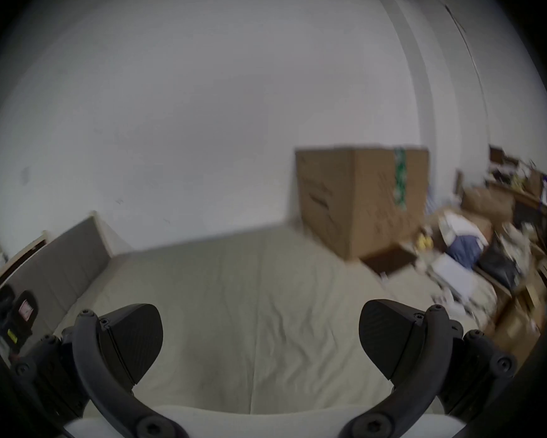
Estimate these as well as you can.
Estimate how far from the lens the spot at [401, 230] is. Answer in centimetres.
77.5 centimetres

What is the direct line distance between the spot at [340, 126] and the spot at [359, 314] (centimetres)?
118.8 centimetres

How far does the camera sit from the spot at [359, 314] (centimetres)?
45.9 centimetres

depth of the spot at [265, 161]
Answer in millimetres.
1103 millimetres

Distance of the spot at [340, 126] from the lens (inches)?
44.3 inches

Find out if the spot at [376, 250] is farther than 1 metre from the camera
no

